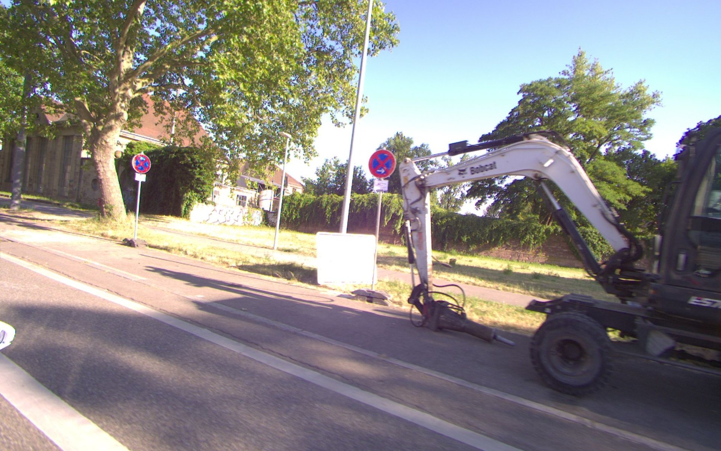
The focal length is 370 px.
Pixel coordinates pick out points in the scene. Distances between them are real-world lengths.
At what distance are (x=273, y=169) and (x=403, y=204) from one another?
56.6 ft

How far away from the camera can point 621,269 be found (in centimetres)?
477

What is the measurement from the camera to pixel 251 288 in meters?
7.82

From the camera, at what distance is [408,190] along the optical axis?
20.9 ft

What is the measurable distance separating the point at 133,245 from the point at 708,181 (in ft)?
44.3

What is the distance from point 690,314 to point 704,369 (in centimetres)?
253

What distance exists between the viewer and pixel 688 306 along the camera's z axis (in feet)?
12.1

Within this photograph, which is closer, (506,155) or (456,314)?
(506,155)

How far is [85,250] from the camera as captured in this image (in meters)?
10.5

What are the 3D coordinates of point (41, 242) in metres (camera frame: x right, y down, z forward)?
(-9.71, 0.19, 11.22)

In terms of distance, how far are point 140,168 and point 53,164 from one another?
3961 cm

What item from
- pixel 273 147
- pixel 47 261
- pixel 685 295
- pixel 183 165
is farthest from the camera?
pixel 183 165

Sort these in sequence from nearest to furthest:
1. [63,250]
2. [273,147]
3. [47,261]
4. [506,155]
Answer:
[506,155], [47,261], [63,250], [273,147]

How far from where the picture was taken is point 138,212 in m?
30.9

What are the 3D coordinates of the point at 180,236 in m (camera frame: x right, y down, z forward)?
(-8.09, 0.05, 16.49)

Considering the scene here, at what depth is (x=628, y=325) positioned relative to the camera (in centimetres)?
443

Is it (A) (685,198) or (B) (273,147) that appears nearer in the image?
(A) (685,198)

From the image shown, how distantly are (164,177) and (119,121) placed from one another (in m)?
14.6

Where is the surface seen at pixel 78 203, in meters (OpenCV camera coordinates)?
(-28.69, -3.12, 37.51)

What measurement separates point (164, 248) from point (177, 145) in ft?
45.9

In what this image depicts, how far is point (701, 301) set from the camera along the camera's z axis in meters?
3.66

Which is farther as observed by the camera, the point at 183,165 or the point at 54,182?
the point at 54,182

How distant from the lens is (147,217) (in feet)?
87.7
